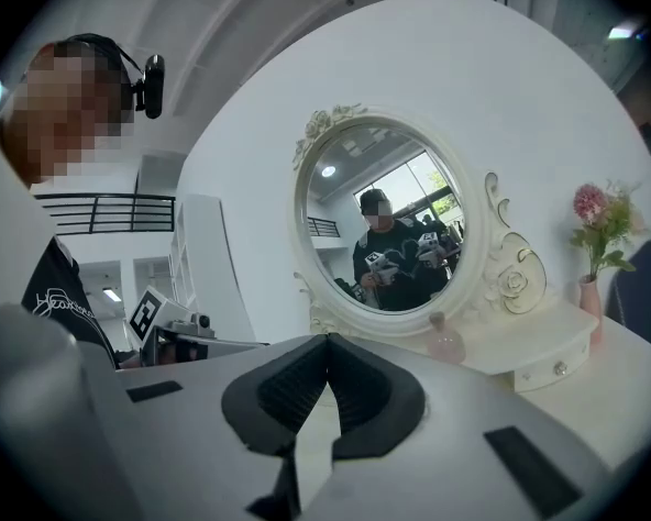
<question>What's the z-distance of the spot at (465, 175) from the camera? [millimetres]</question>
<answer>Approximately 261 mm</answer>
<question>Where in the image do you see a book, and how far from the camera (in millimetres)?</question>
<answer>Not visible</answer>
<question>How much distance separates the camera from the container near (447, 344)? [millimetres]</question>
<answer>Approximately 272 mm</answer>
